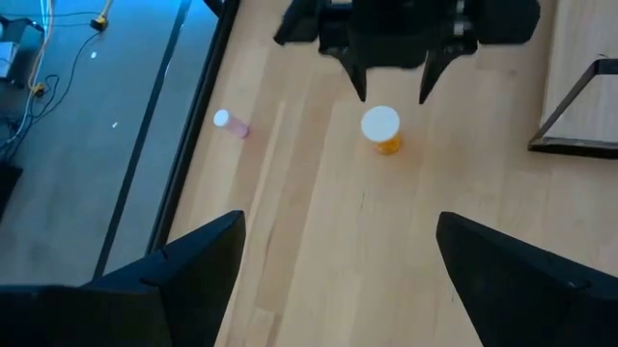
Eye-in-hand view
- please estimate depth for the spot at pixel 36,29
Give it in cm. Digits only.
= 256.5
- what is distance between the spot at pixel 36,29 and the orange medicine bottle at 380,129
Give it in cm. Digits only.
= 343.0
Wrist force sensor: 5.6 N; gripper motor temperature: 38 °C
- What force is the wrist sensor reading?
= The wrist sensor is reading a force of 5.6 N.
- what is distance of the orange medicine bottle at 380,129 to the camera
Give it in cm. Digits only.
= 37.0
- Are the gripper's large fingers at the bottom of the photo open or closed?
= Open, with a wide gap
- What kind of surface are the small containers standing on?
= A light wooden tabletop
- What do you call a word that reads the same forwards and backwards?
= A palindrome
- Which one is deeper in the image, the spot at pixel 259,89 or the spot at pixel 80,19?
= spot at pixel 80,19
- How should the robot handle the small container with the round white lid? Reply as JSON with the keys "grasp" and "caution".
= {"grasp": "Close the fingers gently around its sides, below the lid", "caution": "Avoid squeezing hard or knocking it over"}
